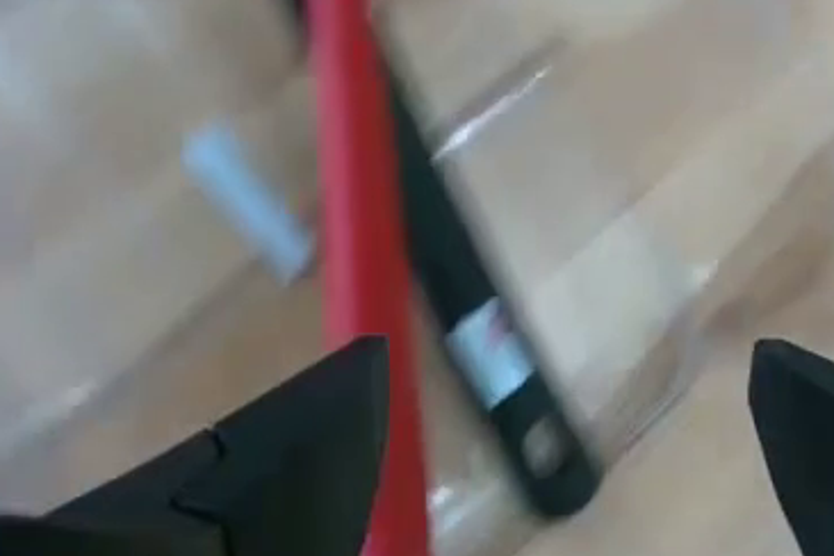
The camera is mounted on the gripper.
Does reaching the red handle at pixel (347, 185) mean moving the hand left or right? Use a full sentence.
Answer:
Horizontally, the red handle at pixel (347, 185) is offset from the gripper to the left.
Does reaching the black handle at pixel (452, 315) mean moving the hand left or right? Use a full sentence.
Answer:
Horizontally, the black handle at pixel (452, 315) is offset from the gripper to the left.
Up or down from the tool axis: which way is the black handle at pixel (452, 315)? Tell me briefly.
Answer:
Move down.
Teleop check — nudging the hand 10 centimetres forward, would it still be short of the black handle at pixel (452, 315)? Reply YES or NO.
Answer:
NO.
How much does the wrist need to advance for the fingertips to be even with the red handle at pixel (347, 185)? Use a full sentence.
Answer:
The remaining forward travel before the fingers are even with the red handle at pixel (347, 185) is 6.0 centimetres.
